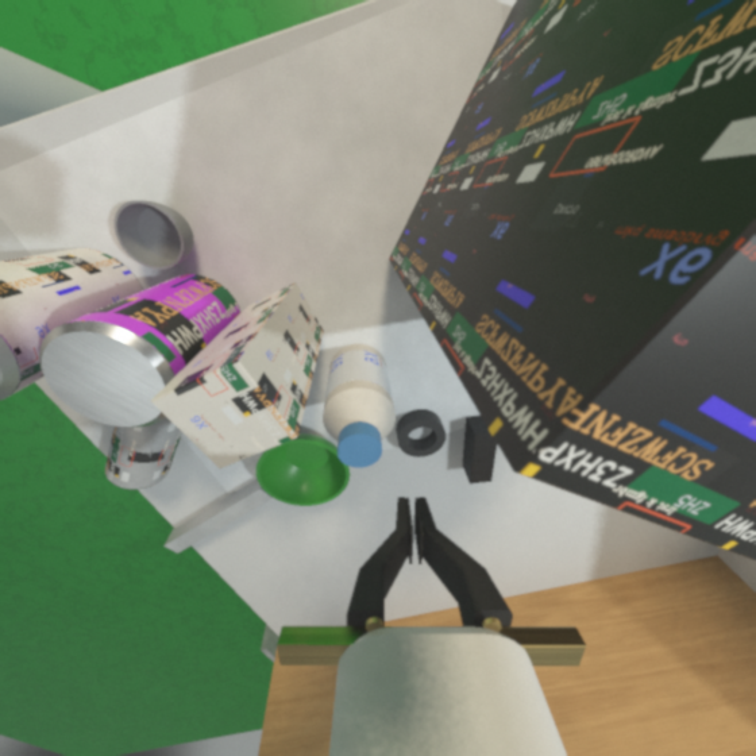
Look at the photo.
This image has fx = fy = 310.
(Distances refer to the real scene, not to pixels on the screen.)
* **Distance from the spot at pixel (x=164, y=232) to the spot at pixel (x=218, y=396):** 18 centimetres
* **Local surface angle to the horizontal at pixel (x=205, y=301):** 90°
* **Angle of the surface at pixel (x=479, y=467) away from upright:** 89°
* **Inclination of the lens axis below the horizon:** 60°
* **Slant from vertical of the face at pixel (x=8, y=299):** 0°
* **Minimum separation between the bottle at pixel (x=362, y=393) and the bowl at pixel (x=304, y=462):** 4 centimetres
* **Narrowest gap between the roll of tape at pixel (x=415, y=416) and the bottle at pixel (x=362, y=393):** 5 centimetres
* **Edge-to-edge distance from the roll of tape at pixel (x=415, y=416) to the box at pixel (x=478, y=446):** 3 centimetres
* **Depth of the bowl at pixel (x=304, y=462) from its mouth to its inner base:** 3 centimetres
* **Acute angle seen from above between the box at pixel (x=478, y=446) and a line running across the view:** 85°
